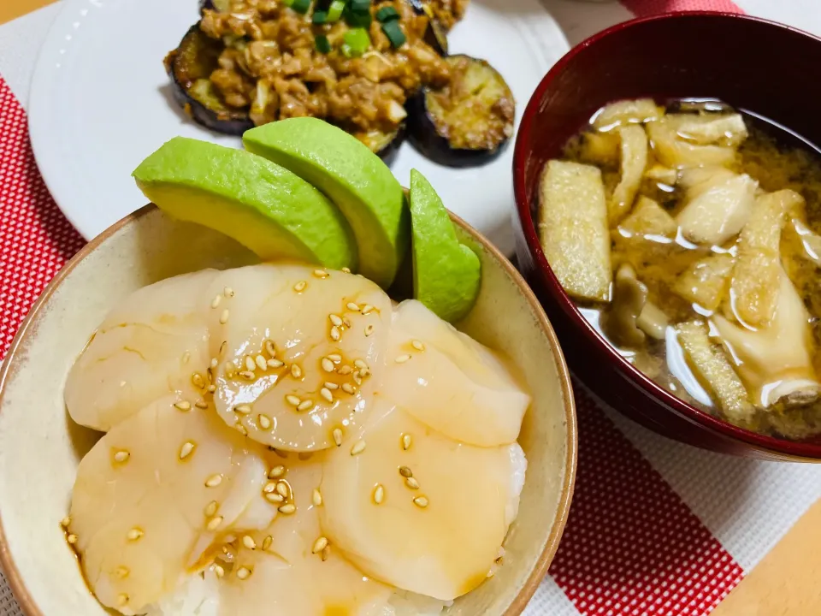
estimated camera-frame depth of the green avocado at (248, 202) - 0.22 meters.
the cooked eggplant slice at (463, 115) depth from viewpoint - 0.34 meters.
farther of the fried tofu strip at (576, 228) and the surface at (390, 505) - The fried tofu strip at (576, 228).
